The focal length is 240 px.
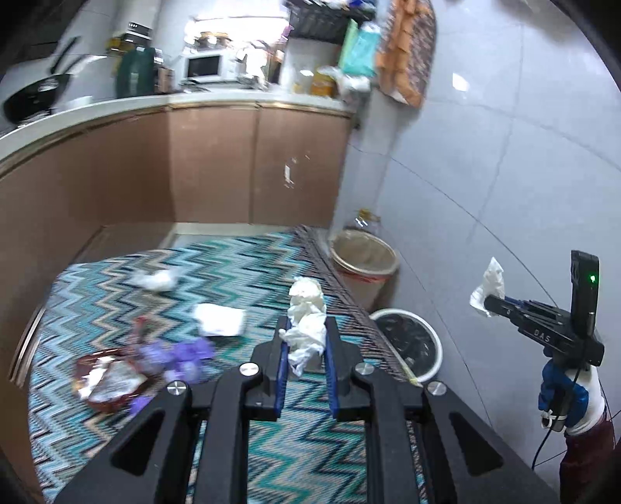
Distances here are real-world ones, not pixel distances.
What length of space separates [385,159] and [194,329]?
0.989 meters

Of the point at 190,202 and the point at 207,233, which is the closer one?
the point at 190,202

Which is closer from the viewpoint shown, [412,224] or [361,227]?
[412,224]

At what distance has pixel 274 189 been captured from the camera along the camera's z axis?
1175mm

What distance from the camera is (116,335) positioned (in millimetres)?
258

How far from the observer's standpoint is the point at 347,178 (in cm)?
110.2

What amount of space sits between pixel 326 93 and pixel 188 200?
1035 mm

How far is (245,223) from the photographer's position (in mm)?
1279

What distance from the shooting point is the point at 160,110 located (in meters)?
0.743

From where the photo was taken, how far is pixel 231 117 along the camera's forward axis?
91.3 cm

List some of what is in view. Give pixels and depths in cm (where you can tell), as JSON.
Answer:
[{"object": "zigzag rug", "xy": [217, 268], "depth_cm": 41.0}, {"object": "brown packet", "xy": [111, 378]}, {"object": "purple wrapper", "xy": [175, 355], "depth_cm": 22.2}]

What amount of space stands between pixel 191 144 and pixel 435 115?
105.5 cm

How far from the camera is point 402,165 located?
2.760 feet

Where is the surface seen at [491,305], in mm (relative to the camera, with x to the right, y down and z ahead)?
(215, 52, 214)

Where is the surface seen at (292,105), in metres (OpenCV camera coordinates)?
(-0.069, -0.708, 0.913)

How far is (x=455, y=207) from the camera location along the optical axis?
1.869ft

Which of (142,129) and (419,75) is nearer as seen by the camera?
(419,75)

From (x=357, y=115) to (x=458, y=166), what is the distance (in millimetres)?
580
